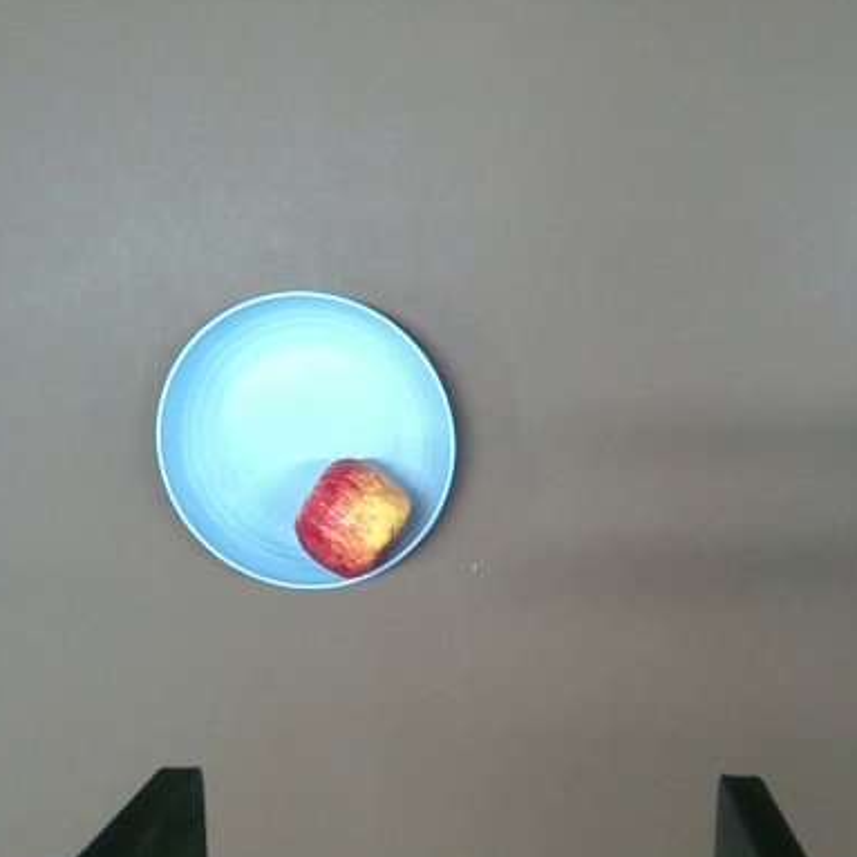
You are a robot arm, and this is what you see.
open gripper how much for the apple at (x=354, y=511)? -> For the apple at (x=354, y=511), the width is 0.059 m.
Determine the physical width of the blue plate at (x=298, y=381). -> To fit around the blue plate at (x=298, y=381), the fingers should spread 0.196 m.
